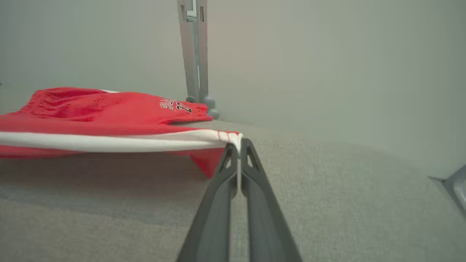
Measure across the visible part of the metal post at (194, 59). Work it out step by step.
Actual size ≈ 7.7 cm
Opposite edges: (183, 60), (207, 58)
Size in pixels = √((207 − 183)² + (60 − 58)²) = 24 px
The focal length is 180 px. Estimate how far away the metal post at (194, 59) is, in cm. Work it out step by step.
Distance from the camera = focal length × actual size ÷ size in pixels = 180 × 7.7 ÷ 24 = 57.8 cm
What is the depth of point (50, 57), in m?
0.611
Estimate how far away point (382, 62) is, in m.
0.461
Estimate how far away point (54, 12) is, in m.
0.510
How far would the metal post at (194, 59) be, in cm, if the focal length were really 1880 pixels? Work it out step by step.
Distance from the camera = focal length × actual size ÷ size in pixels = 1880 × 7.7 ÷ 24 = 603.2 cm
